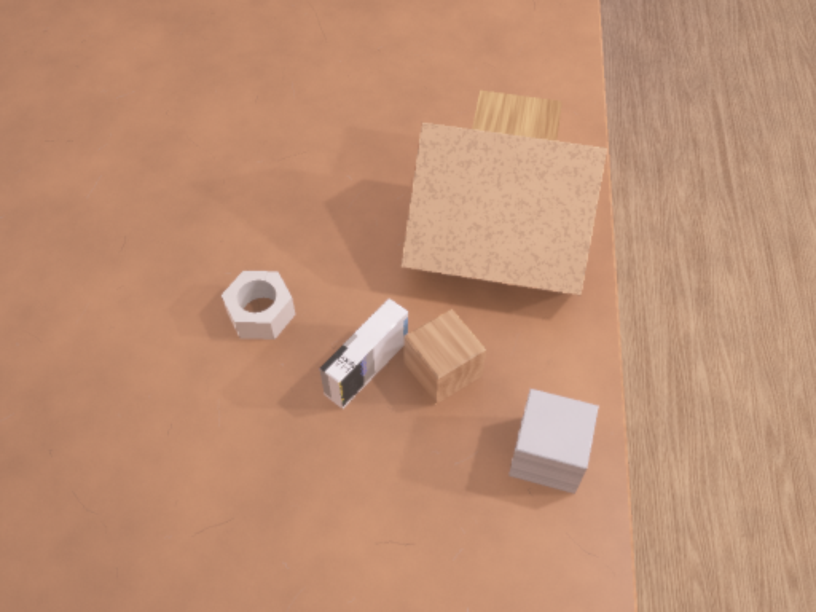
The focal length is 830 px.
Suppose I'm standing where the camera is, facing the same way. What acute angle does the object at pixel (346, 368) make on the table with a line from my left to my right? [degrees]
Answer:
50
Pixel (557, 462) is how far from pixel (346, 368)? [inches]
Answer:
5.0
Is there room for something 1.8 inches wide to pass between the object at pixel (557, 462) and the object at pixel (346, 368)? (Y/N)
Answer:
Y.
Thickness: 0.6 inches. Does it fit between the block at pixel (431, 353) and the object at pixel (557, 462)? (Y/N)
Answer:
Y.
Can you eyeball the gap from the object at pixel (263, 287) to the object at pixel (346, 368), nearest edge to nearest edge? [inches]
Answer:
2.0
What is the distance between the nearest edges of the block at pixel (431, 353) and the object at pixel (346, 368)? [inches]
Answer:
0.3
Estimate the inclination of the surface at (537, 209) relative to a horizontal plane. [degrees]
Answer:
41
